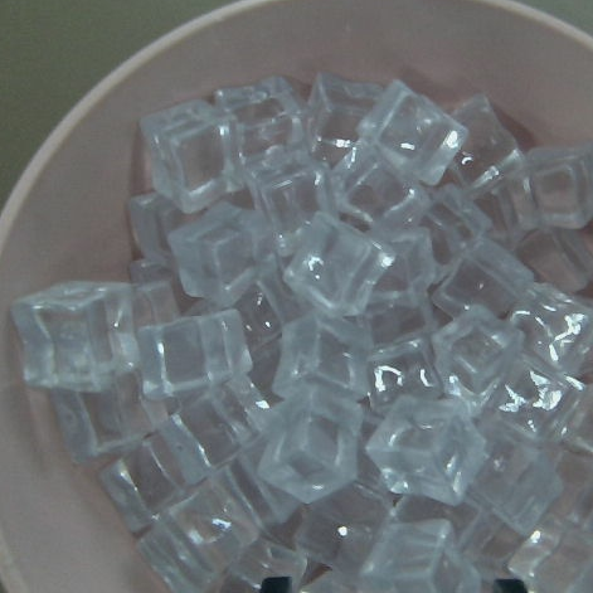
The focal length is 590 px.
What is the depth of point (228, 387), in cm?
18.7
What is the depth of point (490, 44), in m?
0.179
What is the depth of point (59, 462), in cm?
16.9
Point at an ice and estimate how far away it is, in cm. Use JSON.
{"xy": [409, 130], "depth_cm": 19.0}
